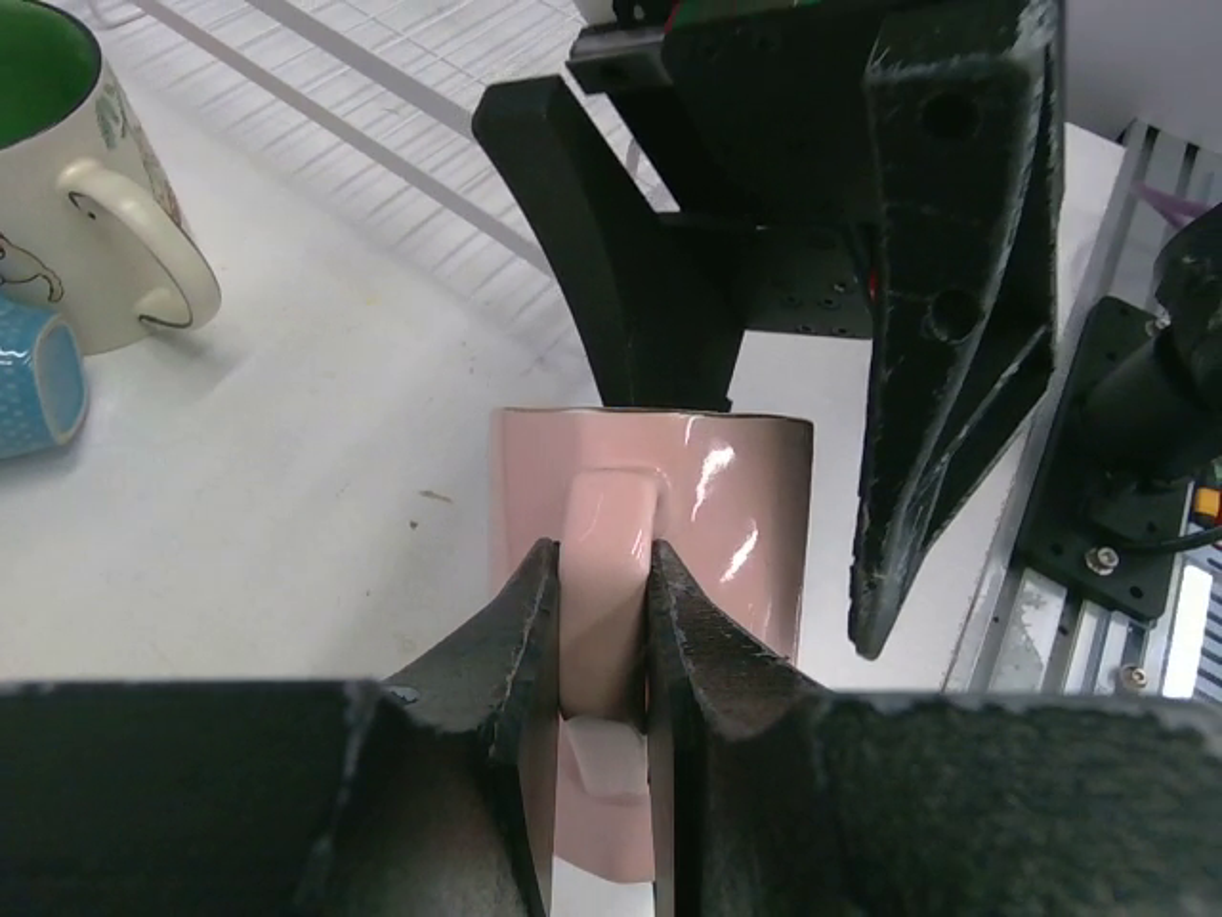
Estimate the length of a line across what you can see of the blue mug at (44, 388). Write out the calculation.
True size: about 5.6 cm
Opposite edges: (44, 310), (44, 449)
Size in pixels = 449 - 310 = 139 px
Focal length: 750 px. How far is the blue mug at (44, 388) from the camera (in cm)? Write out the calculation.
Distance from the camera = focal length * true size / size in pixels = 750 * 5.6 / 139 = 30.2 cm
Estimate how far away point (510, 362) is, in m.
0.377
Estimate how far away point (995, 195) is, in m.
0.110
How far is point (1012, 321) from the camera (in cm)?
15.5
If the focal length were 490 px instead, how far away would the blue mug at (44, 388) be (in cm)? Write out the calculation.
Distance from the camera = focal length * true size / size in pixels = 490 * 5.6 / 139 = 19.7 cm
